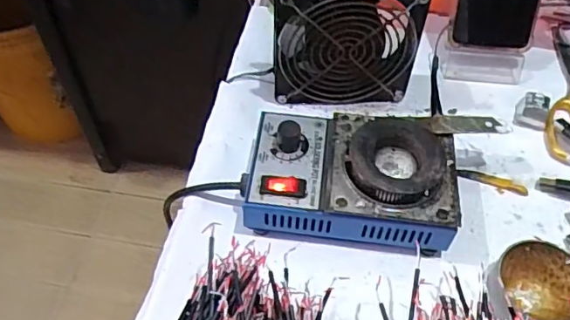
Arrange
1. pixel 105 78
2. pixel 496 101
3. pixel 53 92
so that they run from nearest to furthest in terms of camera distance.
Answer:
pixel 496 101, pixel 105 78, pixel 53 92

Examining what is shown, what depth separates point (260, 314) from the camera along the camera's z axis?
1.047 feet

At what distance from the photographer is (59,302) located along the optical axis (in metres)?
0.92

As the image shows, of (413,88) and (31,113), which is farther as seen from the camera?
(31,113)

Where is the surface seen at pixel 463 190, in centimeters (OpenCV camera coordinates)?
(14.5, 2.5, 44.1)

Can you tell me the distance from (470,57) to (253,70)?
20.4 centimetres

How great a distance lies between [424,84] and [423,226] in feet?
0.60

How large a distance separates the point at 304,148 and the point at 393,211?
82mm

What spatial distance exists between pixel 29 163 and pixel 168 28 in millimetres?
555

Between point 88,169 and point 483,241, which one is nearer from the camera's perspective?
point 483,241

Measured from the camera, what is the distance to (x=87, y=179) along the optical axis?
1.07 meters

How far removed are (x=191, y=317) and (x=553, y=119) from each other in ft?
1.17

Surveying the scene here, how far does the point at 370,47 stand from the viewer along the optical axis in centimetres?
44.6

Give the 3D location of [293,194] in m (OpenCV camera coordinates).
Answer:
(0.006, 0.024, 0.382)

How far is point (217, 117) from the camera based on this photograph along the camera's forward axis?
480 mm

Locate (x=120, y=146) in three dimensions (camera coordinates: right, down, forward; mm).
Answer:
(-309, -25, 1016)

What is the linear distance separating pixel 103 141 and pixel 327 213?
725 millimetres

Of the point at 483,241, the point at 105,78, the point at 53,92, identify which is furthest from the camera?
the point at 53,92

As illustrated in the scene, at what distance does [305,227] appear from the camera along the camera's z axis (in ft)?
1.28

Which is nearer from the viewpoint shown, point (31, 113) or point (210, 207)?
point (210, 207)

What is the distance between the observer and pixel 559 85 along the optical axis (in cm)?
51.0

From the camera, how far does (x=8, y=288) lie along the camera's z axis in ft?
2.97

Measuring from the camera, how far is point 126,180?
1.06 m
